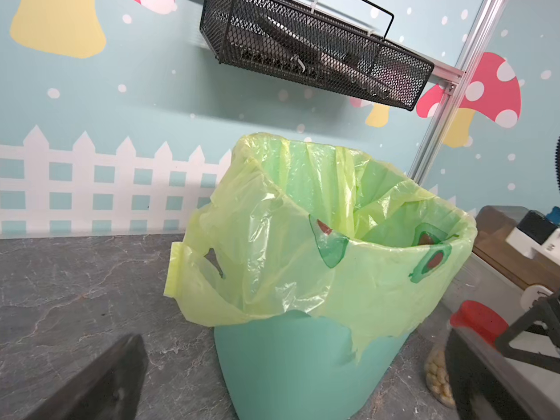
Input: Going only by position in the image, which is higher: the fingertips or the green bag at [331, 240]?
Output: the green bag at [331, 240]
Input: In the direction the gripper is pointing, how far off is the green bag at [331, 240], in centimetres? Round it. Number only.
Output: 10
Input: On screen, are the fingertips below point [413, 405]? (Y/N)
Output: N
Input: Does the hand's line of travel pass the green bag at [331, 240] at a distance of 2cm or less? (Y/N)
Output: N
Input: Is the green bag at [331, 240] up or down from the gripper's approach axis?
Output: down
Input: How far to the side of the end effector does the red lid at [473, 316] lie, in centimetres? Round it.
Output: right: 24
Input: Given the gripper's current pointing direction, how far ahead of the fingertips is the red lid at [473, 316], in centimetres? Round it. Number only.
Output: 22
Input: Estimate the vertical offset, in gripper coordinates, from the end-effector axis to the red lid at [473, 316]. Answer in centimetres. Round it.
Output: down: 24
